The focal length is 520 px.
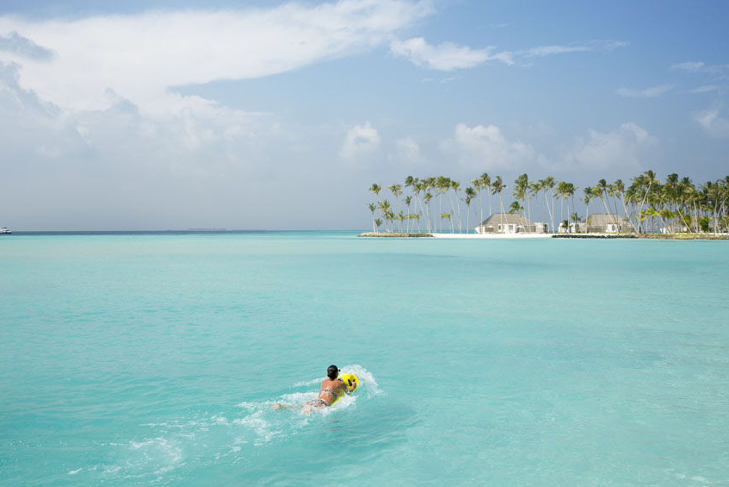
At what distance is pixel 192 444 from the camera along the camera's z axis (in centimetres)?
857

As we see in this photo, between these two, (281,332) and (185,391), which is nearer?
(185,391)

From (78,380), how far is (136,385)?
5.24 feet

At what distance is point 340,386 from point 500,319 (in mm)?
11432

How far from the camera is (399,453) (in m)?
8.12

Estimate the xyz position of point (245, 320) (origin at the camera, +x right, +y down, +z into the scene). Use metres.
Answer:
(-4.64, 3.00, 20.29)

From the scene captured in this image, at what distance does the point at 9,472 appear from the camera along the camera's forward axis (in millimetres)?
7560

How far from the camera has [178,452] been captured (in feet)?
27.1

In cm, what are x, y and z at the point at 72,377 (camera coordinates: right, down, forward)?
(-700, 323, 1243)

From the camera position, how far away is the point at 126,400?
35.4 feet

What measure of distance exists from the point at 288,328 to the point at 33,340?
8166 mm

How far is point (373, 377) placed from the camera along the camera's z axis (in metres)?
12.4

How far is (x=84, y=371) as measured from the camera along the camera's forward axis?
13054mm

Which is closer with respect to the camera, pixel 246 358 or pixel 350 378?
pixel 350 378

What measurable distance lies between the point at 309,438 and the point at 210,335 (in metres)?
9.67

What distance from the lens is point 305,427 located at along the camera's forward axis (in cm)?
917

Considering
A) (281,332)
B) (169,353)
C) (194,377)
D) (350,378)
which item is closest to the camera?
(350,378)

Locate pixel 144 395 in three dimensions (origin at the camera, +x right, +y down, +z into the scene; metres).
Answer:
(-4.73, 3.26, 11.14)

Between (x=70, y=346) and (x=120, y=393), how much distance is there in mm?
6043

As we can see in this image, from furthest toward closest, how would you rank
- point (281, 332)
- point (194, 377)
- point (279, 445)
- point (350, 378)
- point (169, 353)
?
point (281, 332)
point (169, 353)
point (194, 377)
point (350, 378)
point (279, 445)

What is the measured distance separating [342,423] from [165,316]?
14031 mm

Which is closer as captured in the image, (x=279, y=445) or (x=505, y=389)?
(x=279, y=445)

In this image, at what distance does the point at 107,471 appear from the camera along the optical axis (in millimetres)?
7556
